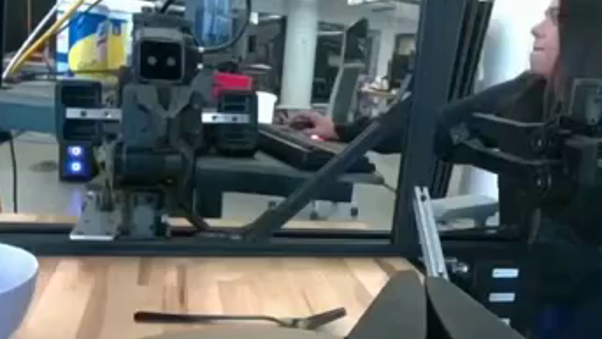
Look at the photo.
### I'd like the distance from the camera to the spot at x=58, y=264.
It's roughly 59.1 cm from the lens.

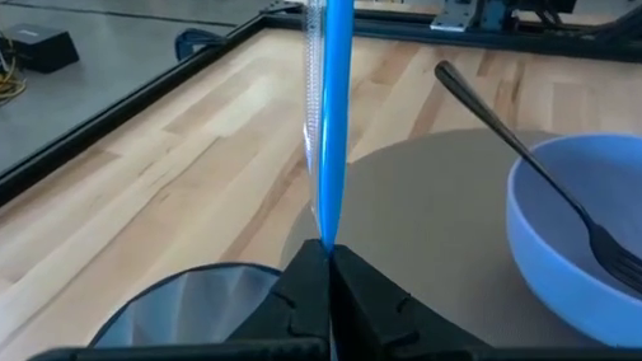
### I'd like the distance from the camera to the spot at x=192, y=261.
It's roughly 30.6 cm from the lens.

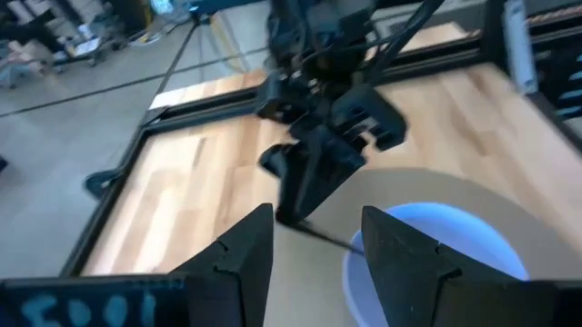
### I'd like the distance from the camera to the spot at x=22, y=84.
It's roughly 377.4 cm from the lens.

